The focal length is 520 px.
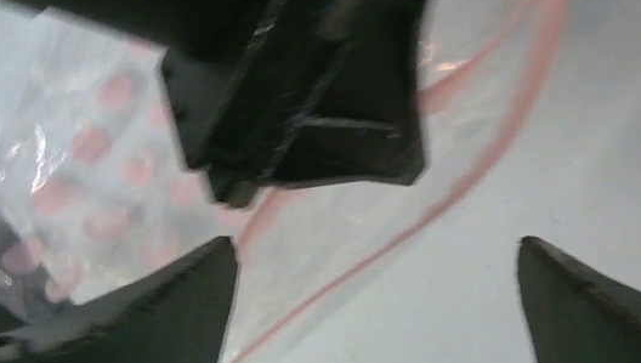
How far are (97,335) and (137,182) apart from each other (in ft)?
0.91

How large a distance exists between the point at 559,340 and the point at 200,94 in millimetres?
96

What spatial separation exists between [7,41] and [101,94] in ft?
0.28

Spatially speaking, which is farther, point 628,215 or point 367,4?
point 628,215

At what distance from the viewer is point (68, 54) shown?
1.246 feet

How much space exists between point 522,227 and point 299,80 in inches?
9.19

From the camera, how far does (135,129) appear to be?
357mm

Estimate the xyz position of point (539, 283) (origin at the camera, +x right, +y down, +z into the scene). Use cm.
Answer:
(5.5, 2.6, 12.5)

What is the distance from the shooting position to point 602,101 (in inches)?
12.39

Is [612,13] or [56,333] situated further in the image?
[612,13]

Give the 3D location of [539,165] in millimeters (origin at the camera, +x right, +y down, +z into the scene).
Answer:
(136, -10, 311)

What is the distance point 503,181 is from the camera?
0.31 m

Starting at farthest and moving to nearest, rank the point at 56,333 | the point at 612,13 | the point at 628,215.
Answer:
the point at 612,13, the point at 628,215, the point at 56,333

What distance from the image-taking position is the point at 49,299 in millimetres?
338

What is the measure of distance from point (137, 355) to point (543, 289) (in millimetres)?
90

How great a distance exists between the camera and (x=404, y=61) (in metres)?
0.15

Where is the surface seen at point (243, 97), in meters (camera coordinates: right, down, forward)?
(-0.015, -0.017, 0.110)

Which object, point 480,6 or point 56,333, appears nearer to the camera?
point 56,333

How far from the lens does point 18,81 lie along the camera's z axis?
38.0 cm

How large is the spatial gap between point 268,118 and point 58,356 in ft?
0.21

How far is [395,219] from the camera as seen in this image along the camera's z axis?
0.32 meters

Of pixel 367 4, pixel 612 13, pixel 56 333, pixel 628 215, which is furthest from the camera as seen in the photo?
pixel 612 13

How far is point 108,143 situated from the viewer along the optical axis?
1.174 feet
